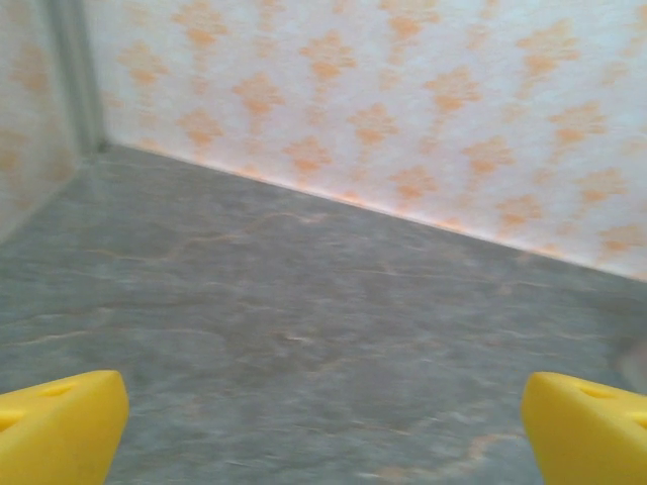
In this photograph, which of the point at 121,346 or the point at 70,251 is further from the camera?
the point at 70,251

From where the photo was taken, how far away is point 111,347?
0.32 metres

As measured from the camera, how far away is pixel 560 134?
44.7cm

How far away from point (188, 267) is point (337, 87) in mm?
258

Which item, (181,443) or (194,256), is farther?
(194,256)

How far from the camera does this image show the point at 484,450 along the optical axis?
1.039ft

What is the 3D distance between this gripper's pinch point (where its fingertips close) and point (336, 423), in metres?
0.24

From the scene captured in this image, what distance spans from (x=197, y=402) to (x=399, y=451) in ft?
0.52

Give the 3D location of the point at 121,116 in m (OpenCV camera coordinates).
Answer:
(-0.259, -0.167, 0.520)

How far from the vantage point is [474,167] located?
48.8 centimetres

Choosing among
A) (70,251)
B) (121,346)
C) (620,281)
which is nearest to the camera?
(121,346)

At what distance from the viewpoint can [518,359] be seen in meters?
0.39

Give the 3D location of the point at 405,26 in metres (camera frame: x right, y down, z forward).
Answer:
(0.089, -0.221, 0.402)

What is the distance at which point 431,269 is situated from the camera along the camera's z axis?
18.10 inches

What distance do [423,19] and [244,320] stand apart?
0.34 m

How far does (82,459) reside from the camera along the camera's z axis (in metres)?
0.08

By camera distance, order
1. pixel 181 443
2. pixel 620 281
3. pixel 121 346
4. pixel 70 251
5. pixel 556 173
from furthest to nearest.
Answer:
pixel 620 281, pixel 556 173, pixel 70 251, pixel 121 346, pixel 181 443

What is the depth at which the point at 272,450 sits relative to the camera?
0.941ft

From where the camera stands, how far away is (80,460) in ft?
0.26

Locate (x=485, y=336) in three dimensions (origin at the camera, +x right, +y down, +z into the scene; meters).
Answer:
(0.170, 0.095, 0.402)

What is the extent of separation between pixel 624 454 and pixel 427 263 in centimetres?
40.9

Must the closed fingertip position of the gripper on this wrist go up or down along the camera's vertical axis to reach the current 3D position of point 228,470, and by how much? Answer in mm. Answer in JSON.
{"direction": "down", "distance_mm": 122}

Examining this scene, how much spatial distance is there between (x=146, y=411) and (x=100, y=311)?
102 mm

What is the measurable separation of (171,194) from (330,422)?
0.31 meters

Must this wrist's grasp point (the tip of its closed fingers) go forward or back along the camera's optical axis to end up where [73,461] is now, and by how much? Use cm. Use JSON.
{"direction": "back", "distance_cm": 1.8}

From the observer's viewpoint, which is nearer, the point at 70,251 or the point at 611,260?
the point at 70,251

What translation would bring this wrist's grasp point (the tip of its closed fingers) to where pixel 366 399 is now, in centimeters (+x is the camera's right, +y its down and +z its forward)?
(3.9, 9.5, 23.5)
